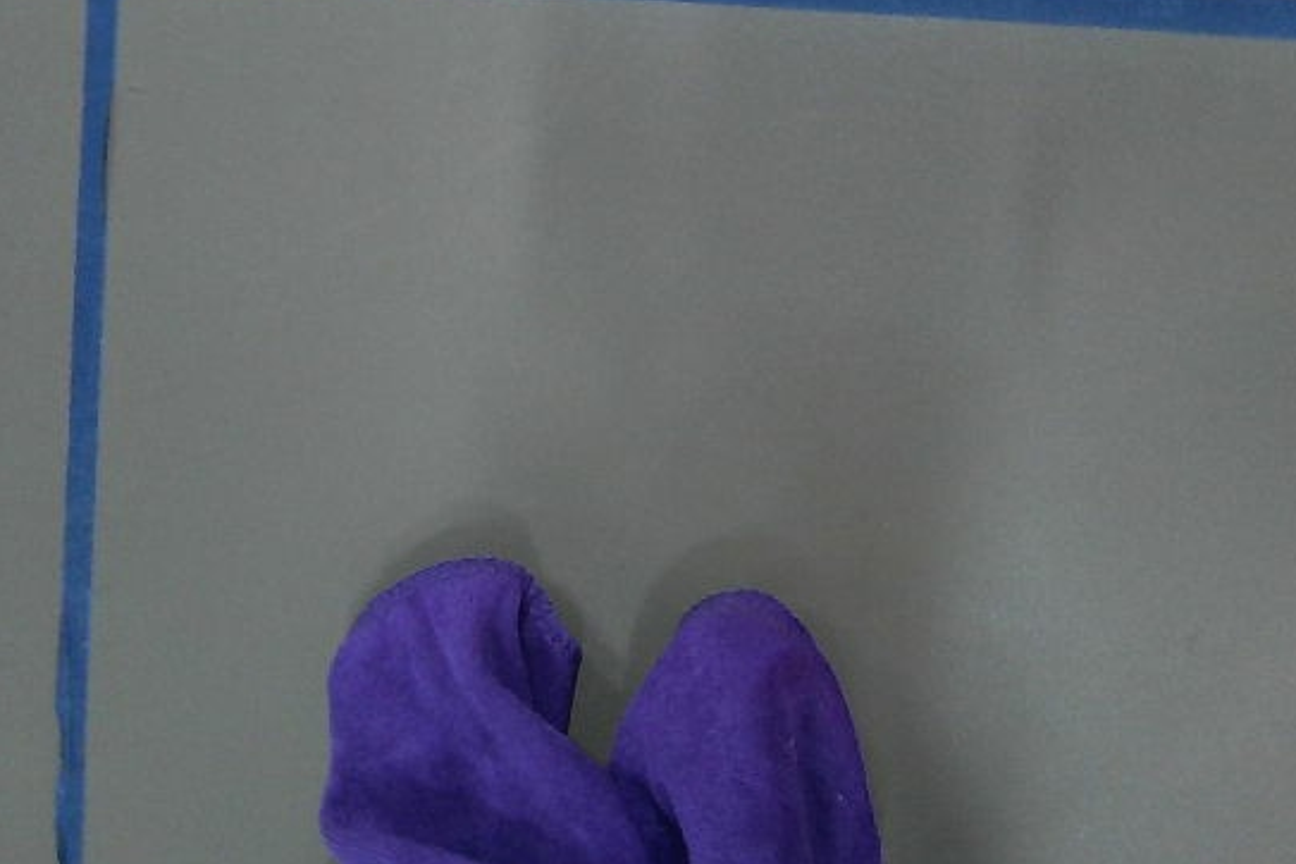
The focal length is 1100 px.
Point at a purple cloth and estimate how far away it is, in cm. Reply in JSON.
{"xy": [466, 815], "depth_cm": 29.0}
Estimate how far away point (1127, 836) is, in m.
0.278
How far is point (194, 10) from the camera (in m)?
0.301
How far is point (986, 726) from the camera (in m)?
0.282
